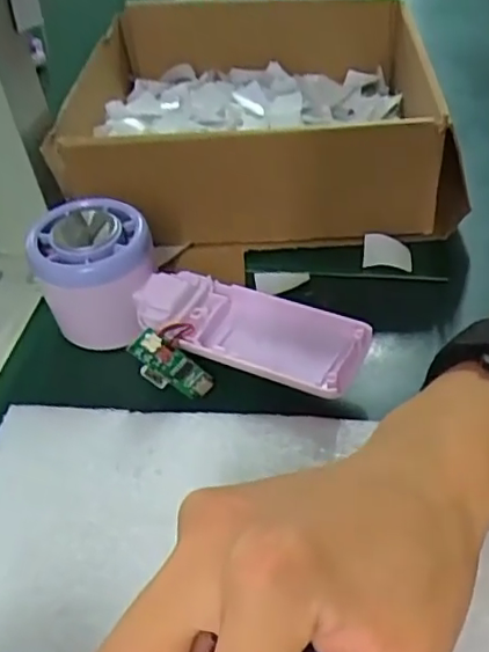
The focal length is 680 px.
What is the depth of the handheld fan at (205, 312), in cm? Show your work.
Endpoints: (27, 236), (342, 394)
Physical span ≈ 16.7 cm
Apparent span = √((342 − 27)² + (394 − 236)²) = 352 px
Depth = focal length × physical span ÷ apparent span = 680 × 16.7 ÷ 352 = 32.3 cm
